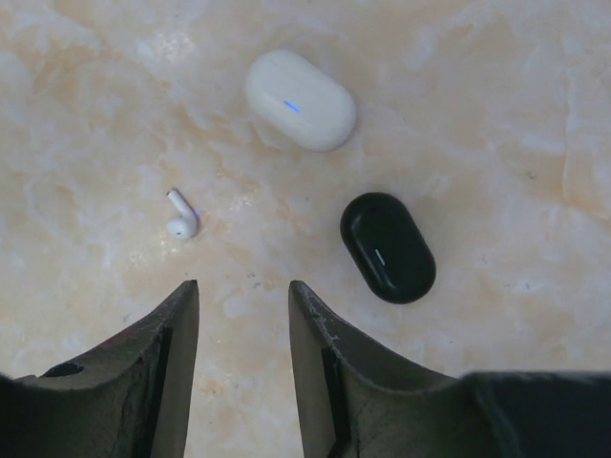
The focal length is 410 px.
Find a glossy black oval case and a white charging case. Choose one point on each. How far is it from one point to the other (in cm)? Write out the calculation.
Glossy black oval case: at (382, 238), depth ≈ 22.6 cm
White charging case: at (298, 99), depth ≈ 22.5 cm
Offset in the image plane ≈ 8.8 cm
Depth offset = 22.6 − 22.5 = 0.1 cm
Straight-line distance = √(offset in the image plane² + depth offset²) = √(8.8² + 0.1²) = 8.8 cm
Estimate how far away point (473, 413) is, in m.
0.033
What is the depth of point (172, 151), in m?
0.256
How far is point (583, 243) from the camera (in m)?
0.238
